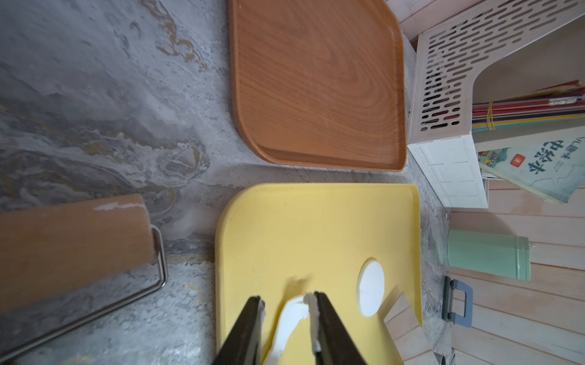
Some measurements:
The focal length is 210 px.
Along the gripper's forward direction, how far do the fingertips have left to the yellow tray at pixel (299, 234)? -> About 7.9 centimeters along the axis.
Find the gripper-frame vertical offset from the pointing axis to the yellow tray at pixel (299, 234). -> Shift 2.8 centimeters down.
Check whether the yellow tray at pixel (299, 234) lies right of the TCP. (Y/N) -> Y.
